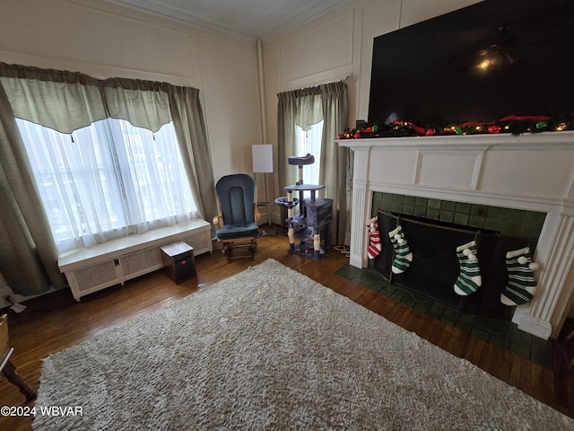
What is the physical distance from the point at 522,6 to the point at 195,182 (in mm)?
3376

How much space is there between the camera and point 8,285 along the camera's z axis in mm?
2115

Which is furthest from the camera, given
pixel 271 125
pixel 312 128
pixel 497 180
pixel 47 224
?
pixel 271 125

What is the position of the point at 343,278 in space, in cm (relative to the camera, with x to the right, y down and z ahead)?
(61, 68, 248)

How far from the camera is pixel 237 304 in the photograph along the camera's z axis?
210 cm

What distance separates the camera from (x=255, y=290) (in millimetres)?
2293

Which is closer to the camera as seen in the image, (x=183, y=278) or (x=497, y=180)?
(x=497, y=180)

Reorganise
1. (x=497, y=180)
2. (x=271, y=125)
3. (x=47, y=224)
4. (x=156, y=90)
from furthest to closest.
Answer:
(x=271, y=125), (x=156, y=90), (x=47, y=224), (x=497, y=180)

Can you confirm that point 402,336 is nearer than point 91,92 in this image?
Yes

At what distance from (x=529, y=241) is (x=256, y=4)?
3.42m

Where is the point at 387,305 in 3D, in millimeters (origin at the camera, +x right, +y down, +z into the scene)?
(912, 815, 2076)

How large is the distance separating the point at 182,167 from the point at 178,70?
3.84 feet

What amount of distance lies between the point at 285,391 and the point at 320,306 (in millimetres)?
781

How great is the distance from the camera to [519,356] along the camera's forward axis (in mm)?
1556

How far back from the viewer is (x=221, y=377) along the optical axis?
1.46m

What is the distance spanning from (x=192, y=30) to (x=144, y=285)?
3.11 metres

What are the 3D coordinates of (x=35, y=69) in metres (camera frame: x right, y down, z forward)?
(-2.17, -1.25, 1.98)

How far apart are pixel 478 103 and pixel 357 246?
5.37ft

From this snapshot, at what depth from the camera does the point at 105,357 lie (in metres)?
1.62

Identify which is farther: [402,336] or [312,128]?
[312,128]

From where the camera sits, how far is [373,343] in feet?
5.46

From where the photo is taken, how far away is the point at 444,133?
179 centimetres

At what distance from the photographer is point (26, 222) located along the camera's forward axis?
6.82ft
